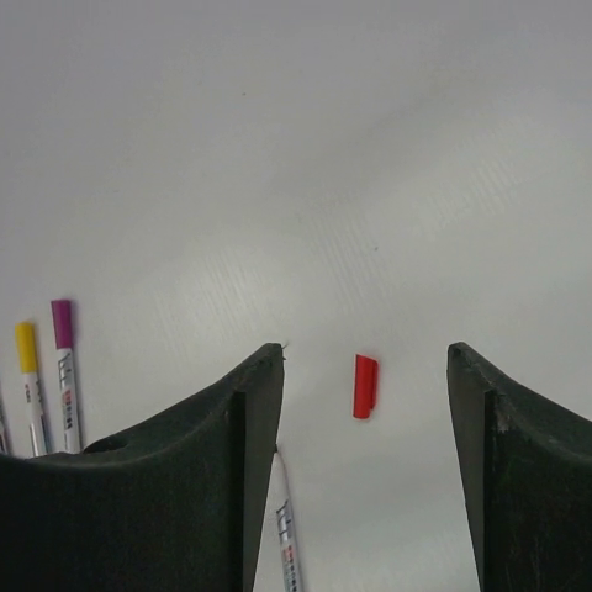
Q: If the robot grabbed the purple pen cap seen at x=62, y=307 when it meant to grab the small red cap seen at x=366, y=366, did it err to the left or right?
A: left
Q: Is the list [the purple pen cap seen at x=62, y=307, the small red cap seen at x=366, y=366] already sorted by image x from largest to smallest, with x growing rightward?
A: no
